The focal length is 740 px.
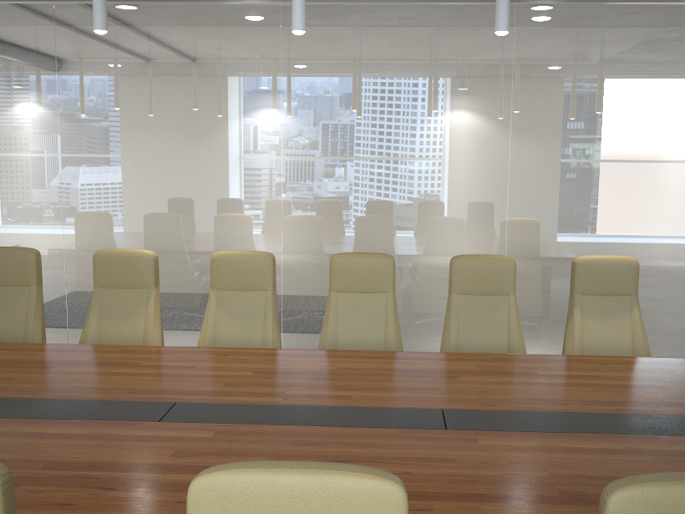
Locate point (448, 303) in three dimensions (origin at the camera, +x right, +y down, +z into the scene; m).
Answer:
(0.70, 0.31, 4.87)

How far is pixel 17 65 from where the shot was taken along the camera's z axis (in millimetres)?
6628

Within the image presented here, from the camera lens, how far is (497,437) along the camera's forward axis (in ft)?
9.82

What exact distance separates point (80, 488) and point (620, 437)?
208 centimetres

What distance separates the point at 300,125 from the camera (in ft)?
21.4

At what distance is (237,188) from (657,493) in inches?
220

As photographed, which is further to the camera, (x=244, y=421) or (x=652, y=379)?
(x=652, y=379)

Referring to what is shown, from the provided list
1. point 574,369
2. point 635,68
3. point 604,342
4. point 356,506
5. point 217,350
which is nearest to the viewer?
point 356,506

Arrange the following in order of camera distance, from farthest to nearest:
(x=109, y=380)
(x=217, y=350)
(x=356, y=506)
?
(x=217, y=350), (x=109, y=380), (x=356, y=506)

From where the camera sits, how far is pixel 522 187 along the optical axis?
6.47 metres

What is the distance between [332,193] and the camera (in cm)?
659

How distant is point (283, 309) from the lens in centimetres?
675

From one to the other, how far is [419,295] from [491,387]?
9.85 ft

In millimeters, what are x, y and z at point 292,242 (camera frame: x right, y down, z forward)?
(-446, -127, 6668)

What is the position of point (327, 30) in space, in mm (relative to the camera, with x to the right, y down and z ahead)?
(-132, -1952, 6415)

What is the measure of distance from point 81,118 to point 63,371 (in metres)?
3.41

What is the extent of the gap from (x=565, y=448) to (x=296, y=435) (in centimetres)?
107

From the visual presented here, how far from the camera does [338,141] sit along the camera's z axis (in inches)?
257

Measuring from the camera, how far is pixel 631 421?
3186 mm

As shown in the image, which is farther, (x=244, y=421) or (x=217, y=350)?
(x=217, y=350)

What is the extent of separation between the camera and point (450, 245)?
658cm

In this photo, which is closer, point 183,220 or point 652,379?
point 652,379

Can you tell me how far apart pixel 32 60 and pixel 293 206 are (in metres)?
2.63
